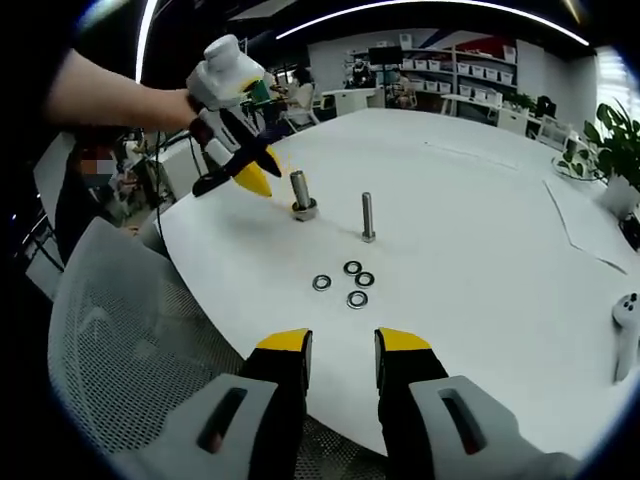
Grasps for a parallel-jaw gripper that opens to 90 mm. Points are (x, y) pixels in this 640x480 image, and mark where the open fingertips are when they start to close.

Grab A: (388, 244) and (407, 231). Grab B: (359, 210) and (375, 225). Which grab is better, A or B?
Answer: B

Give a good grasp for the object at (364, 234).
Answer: [[359, 223], [376, 212]]

